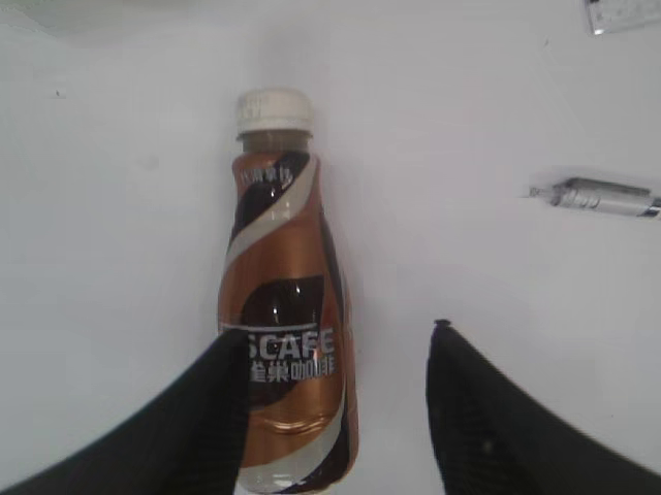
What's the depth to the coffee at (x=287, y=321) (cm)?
The camera is 19.5 cm from the coffee at (x=287, y=321).

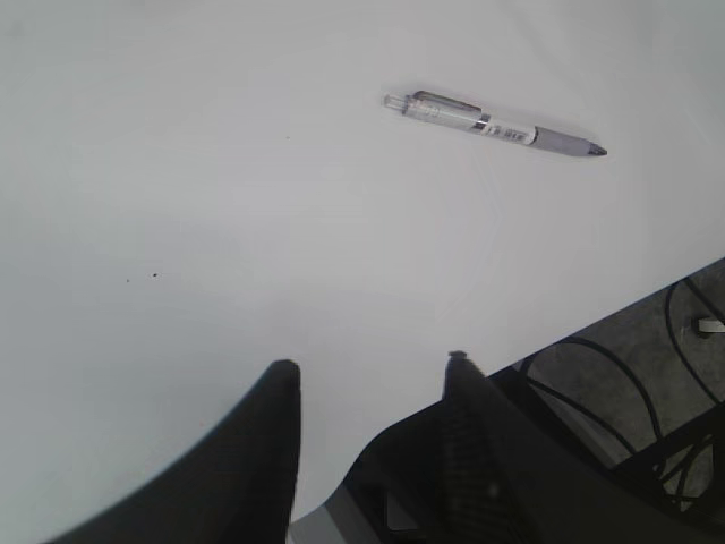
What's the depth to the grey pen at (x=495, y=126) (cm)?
The camera is 32.8 cm from the grey pen at (x=495, y=126).

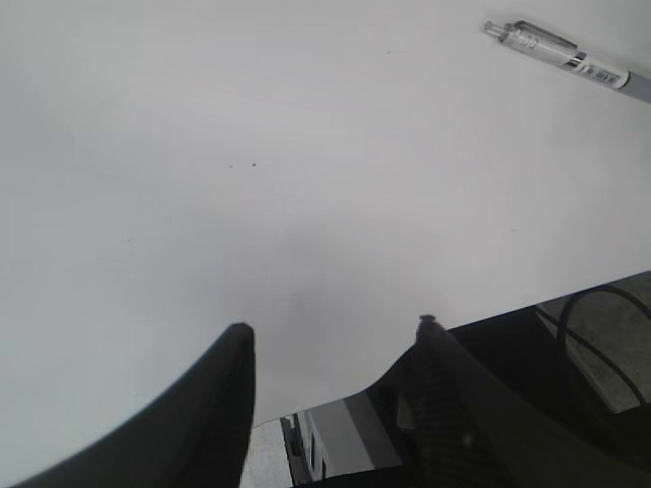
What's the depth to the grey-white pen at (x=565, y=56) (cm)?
The camera is 29.8 cm from the grey-white pen at (x=565, y=56).

